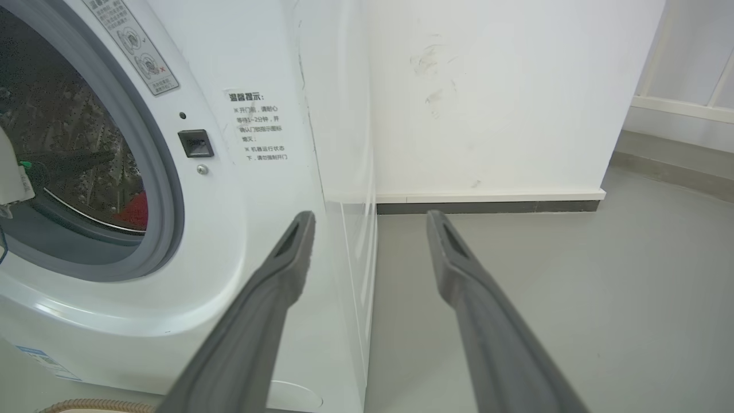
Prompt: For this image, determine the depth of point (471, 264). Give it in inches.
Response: 3.3 inches

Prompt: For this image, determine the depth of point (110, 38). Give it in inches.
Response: 7.3 inches

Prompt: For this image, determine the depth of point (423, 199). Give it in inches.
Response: 35.6 inches

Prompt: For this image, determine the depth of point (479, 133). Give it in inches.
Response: 30.6 inches

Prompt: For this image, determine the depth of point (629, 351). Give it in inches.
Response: 20.1 inches

